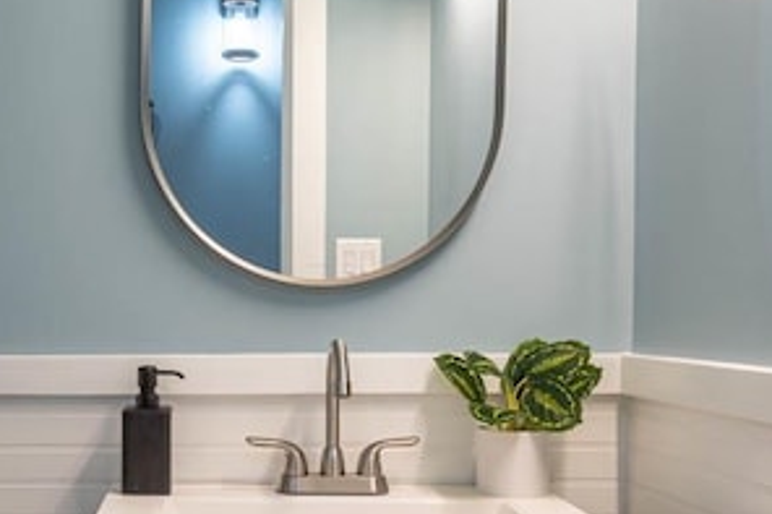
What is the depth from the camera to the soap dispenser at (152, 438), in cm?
148.7
